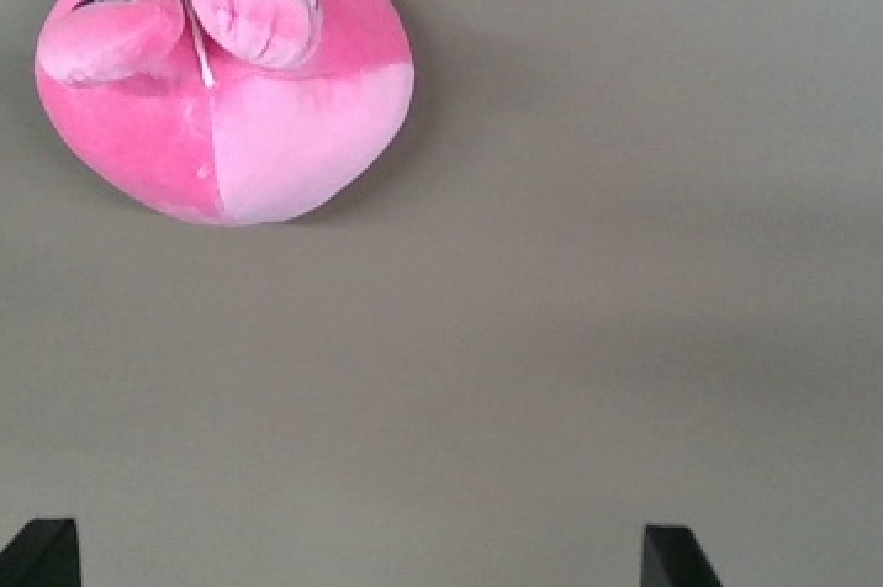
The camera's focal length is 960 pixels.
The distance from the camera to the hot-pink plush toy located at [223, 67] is 420 mm.
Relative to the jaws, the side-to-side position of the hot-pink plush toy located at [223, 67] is 80 mm left.
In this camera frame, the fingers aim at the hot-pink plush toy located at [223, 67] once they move up.
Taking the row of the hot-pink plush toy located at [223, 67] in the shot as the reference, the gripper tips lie below it.
